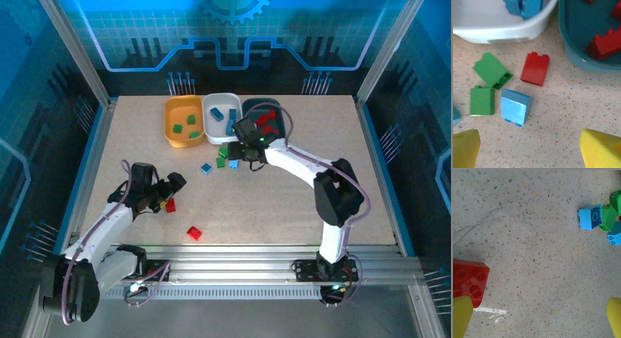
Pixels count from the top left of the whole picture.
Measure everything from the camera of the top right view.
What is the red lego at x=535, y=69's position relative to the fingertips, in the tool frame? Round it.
0.01 m right, then 0.01 m up, then 0.11 m forward
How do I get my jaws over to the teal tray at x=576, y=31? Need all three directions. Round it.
0.07 m right, then 0.06 m up, then 0.14 m forward
